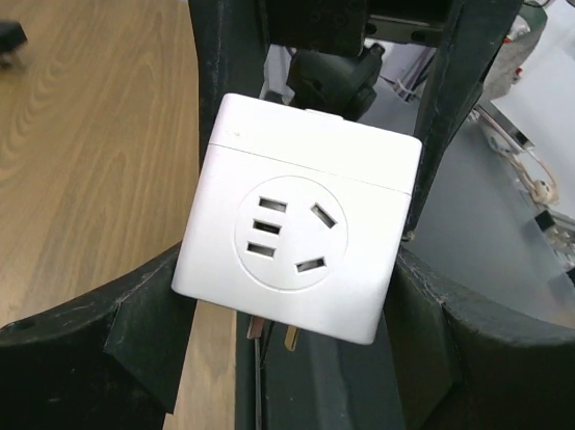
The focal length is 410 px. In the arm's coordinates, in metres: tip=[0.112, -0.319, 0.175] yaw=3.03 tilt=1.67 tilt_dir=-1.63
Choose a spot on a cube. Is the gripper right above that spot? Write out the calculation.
Cube: at (303, 218)
Where the gripper would land: (289, 247)
Error right in the image ≈ -0.011 m (as if seen from straight overhead; perspective puts the point's pixel right of the landing spot)
Error up in the image ≈ -0.020 m (as if seen from straight overhead; perspective puts the point's pixel above the landing spot)
Image right, in the arm's axes = (cos(yaw), sin(yaw)) = (cos(3.03), sin(3.03)) = (-0.994, 0.111)
Image up, in the arm's axes = (-sin(yaw), cos(yaw)) = (-0.111, -0.994)
Move = error right × image right + error up × image up = -0.011 × (-0.994, 0.111) + (-0.020) × (-0.111, -0.994) = (0.013, 0.019) m
New position = tip + move = (0.112, -0.319) + (0.013, 0.019) = (0.125, -0.300) m
Length of the move = √(0.013² + 0.019²) = 0.023 m
Lined up (within 0.02 m)? 0.023 ≥ 0.02, so no
